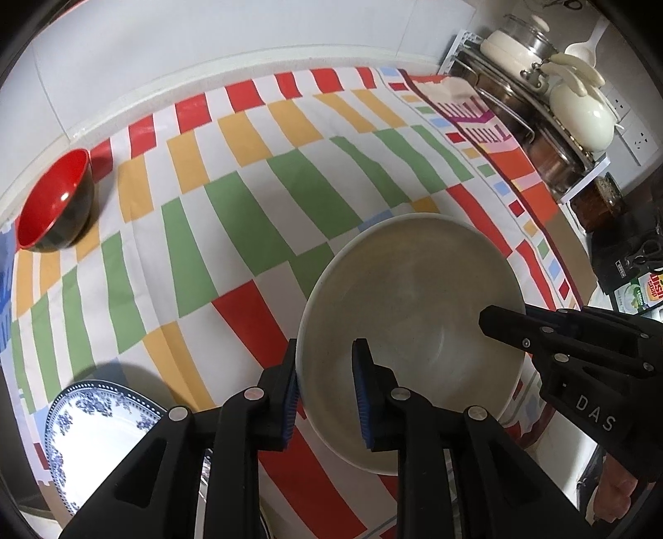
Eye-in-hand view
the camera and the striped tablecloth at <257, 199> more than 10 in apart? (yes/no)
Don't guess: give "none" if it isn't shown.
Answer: no
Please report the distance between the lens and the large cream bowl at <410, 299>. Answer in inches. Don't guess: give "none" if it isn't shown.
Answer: 5.9 in
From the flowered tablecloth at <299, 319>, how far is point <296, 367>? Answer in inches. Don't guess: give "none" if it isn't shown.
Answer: none
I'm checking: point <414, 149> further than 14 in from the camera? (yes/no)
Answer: no
